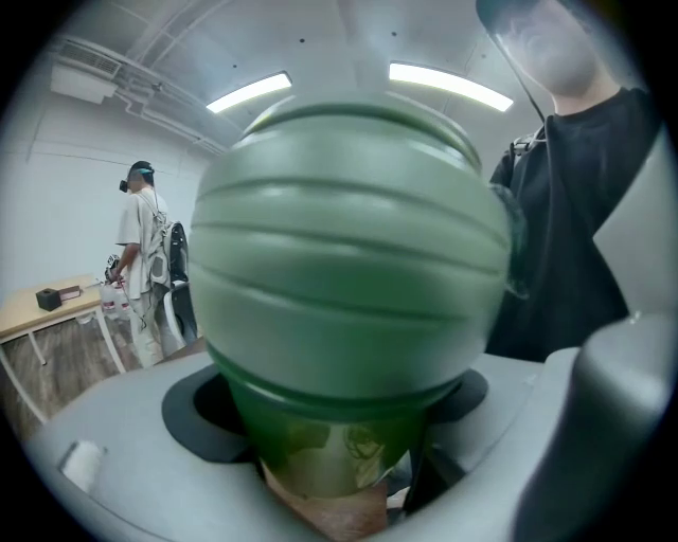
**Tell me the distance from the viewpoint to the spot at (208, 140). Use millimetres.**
1906 mm

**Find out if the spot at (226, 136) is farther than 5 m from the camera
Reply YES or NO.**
NO

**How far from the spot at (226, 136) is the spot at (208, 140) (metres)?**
0.798 m

